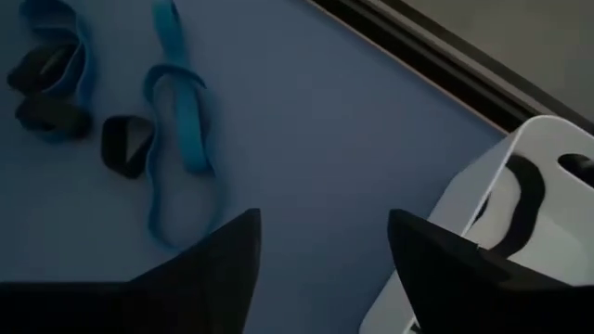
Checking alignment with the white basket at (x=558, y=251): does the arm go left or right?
Confirmed: right.
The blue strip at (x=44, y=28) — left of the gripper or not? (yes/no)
Yes.
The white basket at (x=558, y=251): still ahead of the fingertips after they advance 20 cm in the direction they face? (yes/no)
No.
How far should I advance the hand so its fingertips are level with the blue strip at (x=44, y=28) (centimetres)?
18.1 cm in the pointing direction.
